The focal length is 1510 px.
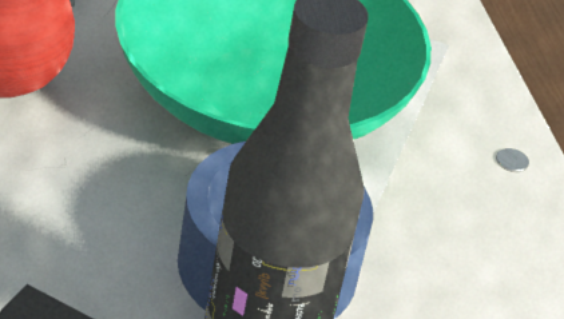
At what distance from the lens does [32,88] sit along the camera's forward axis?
86.3cm

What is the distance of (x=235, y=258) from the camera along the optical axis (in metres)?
0.66

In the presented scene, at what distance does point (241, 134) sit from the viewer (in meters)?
0.83

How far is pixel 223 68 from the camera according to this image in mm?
927

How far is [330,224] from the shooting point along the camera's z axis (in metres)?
0.64

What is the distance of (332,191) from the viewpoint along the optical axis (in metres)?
0.64

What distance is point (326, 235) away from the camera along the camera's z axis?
0.65 meters

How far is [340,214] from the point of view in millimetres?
643

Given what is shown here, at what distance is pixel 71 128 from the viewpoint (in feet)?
2.86
